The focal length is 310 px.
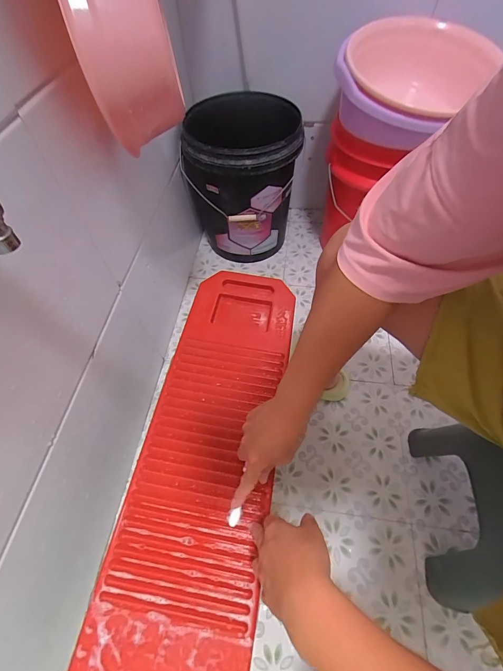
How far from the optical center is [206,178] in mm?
832

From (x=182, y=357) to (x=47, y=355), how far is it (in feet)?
0.641

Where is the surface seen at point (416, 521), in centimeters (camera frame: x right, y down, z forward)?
(33.7, 37.8, 65.0)

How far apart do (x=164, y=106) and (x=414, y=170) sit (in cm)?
34.7

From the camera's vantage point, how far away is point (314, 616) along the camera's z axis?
23.3cm

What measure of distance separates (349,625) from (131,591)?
11.12 inches

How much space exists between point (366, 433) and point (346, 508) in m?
0.168

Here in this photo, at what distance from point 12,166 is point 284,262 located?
778 mm

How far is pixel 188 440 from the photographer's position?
469mm

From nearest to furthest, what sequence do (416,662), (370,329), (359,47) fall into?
(416,662) < (370,329) < (359,47)

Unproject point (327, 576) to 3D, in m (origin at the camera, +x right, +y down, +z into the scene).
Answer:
(0.061, 0.192, 0.254)

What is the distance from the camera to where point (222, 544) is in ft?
1.339

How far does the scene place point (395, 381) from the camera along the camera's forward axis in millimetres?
813

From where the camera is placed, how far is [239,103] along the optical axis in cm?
87.5

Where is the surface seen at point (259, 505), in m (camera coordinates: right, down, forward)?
(0.011, 0.232, 0.431)

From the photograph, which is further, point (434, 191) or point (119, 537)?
point (119, 537)

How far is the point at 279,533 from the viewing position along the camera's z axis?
0.314m

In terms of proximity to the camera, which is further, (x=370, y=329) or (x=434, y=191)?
(x=370, y=329)

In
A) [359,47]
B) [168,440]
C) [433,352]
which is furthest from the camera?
[359,47]

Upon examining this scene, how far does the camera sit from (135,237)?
98.2 centimetres

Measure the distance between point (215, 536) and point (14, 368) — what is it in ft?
1.078

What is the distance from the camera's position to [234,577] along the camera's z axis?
393 millimetres

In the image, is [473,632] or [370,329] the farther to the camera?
[473,632]
